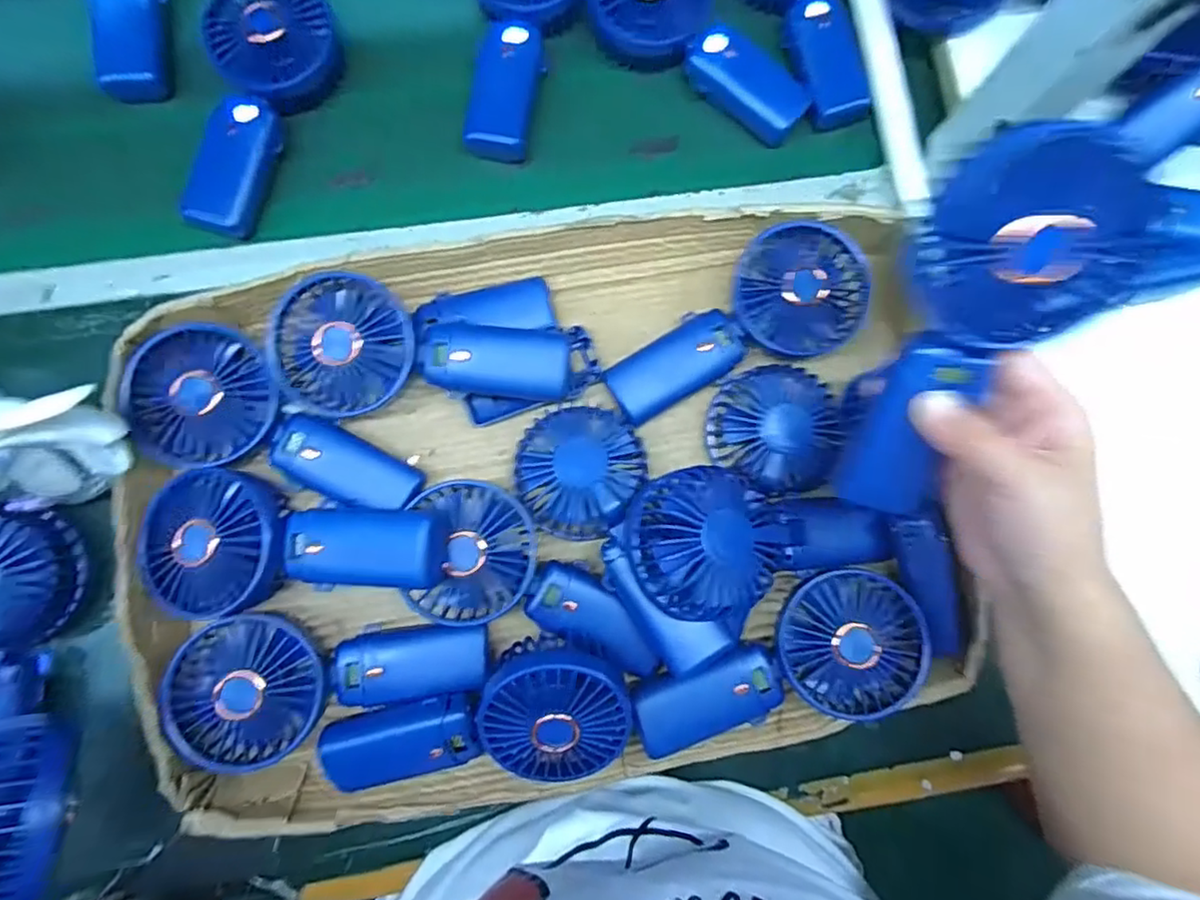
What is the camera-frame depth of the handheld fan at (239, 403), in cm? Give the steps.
Opposite edges: (120, 409), (424, 475)
Physical size across the view ≈ 20.0 cm
Apparent size = √((424 − 120)² + (475 − 409)²) = 311 px
Focal length ≈ 640 px
Depth = focal length × physical size ÷ apparent size = 640 × 20.0 ÷ 311 = 41.2 cm
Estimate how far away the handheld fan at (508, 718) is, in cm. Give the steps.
Opposite edges: (324, 728), (633, 714)
Physical size across the view ≈ 17.9 cm
Apparent size = √((633 − 324)² + (728 − 714)²) = 309 px
Depth = focal length × physical size ÷ apparent size = 640 × 17.9 ÷ 309 = 37.1 cm
